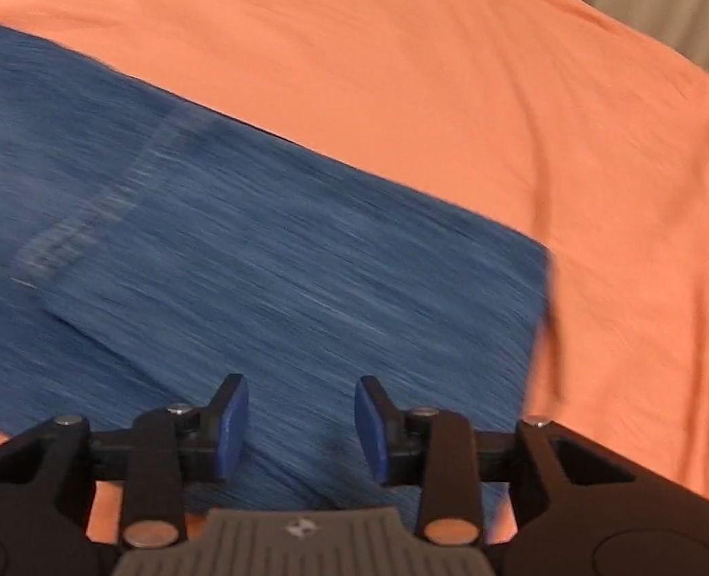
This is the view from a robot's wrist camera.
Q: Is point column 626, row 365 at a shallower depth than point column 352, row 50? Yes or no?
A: yes
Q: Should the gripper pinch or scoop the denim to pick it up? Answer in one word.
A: Pinch
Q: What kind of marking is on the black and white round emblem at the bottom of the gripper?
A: It has alternating black and white quarters.
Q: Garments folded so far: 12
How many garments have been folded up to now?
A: 12 garments have been folded so far.
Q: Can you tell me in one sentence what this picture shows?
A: A robot gripper with two dark fingers is held over a piece of blue denim lying on an orange cloth.
